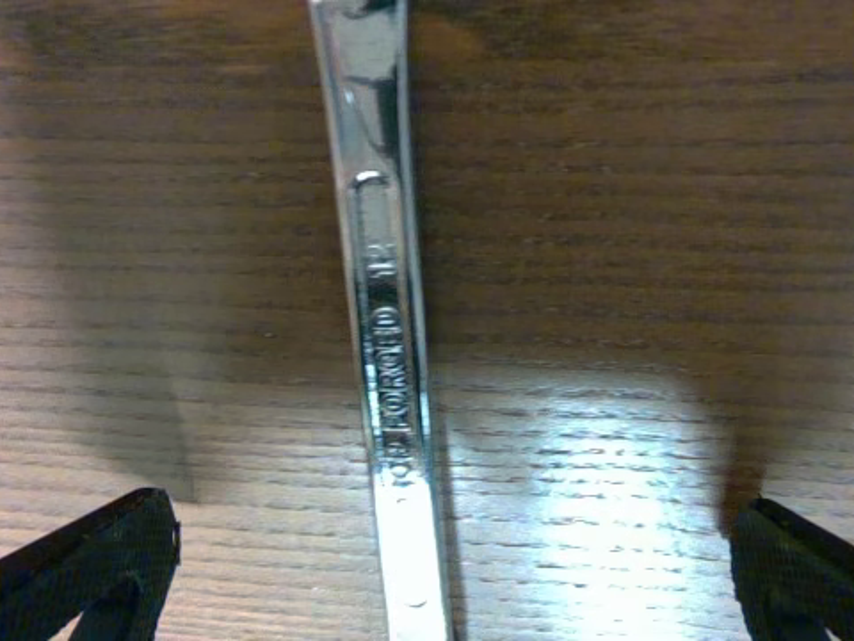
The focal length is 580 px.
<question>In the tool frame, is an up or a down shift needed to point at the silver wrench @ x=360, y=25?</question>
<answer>Shift up.</answer>
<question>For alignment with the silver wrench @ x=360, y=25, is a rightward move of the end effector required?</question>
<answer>no</answer>
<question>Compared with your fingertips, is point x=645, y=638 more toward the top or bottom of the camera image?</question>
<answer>Point x=645, y=638 is closer to the bottom edge than the fingertips.</answer>
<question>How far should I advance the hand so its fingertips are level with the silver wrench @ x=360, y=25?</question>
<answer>I'd say 1.0 centimetres.</answer>
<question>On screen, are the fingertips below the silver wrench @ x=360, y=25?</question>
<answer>Yes.</answer>
